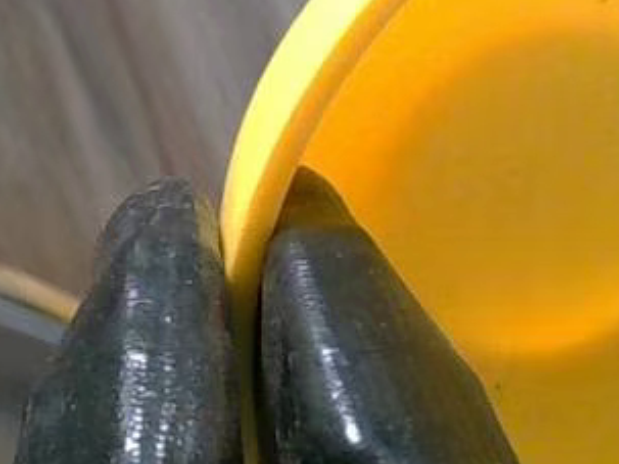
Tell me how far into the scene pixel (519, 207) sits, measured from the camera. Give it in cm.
14.0 cm
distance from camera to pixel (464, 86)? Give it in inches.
5.1 in
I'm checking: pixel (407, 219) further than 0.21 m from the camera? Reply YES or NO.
NO
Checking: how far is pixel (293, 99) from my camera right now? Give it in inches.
3.0 in
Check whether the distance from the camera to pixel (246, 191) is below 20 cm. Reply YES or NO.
YES
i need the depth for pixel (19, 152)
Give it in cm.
15.0 cm
